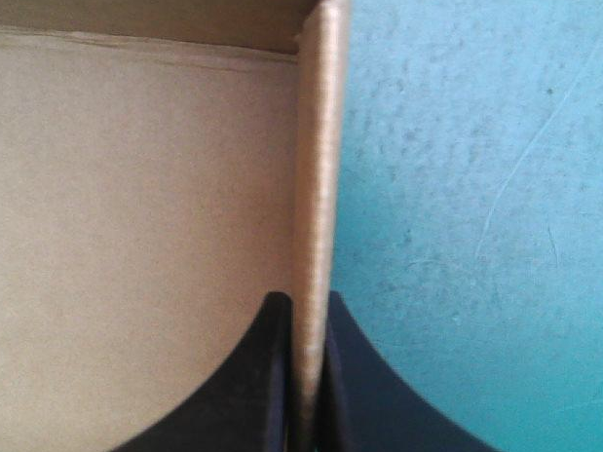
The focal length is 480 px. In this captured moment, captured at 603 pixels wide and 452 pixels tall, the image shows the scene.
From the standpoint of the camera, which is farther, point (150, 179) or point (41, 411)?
point (41, 411)

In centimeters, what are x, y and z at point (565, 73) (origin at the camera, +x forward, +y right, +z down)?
(17.3, 9.5, -5.5)

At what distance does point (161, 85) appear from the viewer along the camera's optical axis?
0.539 ft

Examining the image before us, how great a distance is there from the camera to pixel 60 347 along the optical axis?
0.19 m

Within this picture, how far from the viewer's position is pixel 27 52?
0.16m

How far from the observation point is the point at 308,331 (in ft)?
0.30

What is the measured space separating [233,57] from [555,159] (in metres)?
0.12

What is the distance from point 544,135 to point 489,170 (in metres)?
0.02

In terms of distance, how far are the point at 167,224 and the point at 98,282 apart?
3.6 centimetres

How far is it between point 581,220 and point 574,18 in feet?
0.24

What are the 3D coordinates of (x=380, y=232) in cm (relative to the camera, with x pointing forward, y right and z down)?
(18.6, 3.0, 0.2)

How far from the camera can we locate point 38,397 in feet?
0.66

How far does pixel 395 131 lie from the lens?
0.582 ft

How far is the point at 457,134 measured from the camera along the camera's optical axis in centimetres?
17.8

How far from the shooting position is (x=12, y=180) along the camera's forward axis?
0.575ft

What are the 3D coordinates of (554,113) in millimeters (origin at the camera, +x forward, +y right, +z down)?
(176, 92, -41)

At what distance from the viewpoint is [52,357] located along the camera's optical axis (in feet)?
0.64

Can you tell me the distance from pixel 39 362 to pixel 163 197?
8.7 cm

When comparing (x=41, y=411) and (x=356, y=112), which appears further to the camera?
(x=41, y=411)
